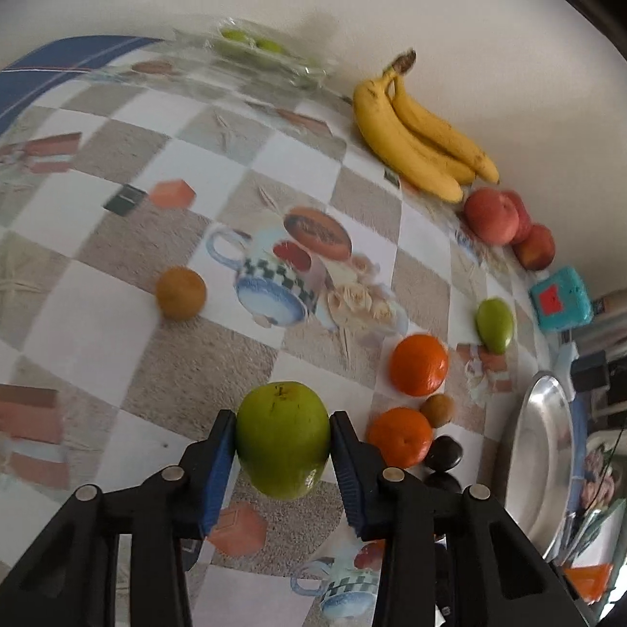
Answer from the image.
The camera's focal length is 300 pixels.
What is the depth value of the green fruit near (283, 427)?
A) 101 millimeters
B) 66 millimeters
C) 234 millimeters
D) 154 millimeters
A
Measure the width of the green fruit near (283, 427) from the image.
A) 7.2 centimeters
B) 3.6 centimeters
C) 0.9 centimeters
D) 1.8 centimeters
B
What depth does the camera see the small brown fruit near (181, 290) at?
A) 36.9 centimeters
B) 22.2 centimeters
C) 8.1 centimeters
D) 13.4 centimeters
D
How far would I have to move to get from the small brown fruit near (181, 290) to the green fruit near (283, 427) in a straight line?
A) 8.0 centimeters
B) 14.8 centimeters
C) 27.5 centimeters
A
